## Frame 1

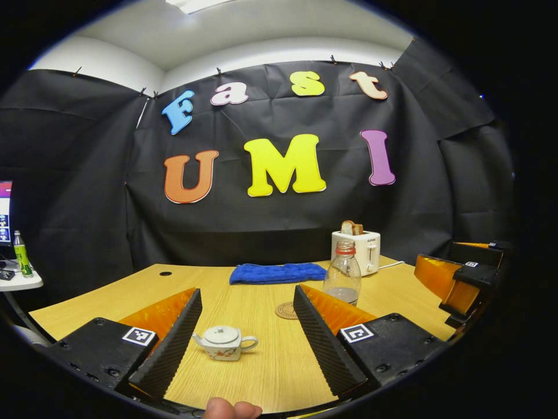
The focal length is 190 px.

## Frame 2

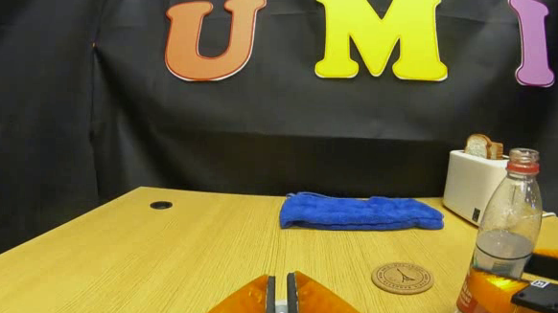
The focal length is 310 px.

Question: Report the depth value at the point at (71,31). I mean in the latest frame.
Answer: 0.730 m.

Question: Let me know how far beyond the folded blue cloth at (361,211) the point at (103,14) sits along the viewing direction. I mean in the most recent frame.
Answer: 0.206 m.

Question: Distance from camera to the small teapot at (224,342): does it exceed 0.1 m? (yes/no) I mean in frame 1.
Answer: Yes.

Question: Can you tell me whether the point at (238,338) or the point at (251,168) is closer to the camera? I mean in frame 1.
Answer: The point at (238,338).

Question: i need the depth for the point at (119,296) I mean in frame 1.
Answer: 0.333 m.

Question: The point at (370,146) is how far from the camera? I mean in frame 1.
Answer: 0.752 m.

